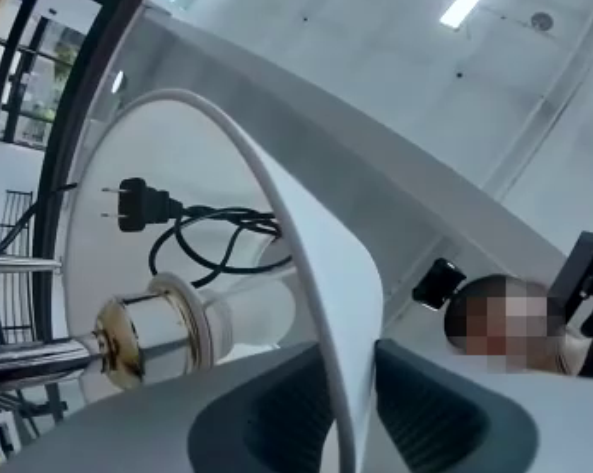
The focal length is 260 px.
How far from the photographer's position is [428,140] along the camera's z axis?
2370 millimetres

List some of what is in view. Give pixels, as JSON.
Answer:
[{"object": "thin shade wall", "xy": [311, 279]}]

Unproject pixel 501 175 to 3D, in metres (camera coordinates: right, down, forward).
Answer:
(1.807, -0.537, 1.805)

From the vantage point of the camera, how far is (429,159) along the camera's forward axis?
109.5cm

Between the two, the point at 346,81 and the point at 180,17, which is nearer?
the point at 346,81

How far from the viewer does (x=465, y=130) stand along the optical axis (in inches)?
82.97

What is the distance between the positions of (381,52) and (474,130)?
1608mm

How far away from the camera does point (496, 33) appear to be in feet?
5.937

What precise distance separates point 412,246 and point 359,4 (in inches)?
138.19

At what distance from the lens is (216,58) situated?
7.754 ft

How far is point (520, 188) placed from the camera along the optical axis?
1.680 meters

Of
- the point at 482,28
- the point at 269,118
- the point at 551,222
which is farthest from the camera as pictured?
the point at 269,118

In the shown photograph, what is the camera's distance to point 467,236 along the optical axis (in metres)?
0.994

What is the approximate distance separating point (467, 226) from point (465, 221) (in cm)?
2.5

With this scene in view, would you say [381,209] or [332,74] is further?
[332,74]

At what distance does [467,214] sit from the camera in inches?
39.04

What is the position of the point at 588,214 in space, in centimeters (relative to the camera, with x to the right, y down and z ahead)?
(238.5, -13.9, 130.6)

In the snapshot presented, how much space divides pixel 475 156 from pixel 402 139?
146.6cm
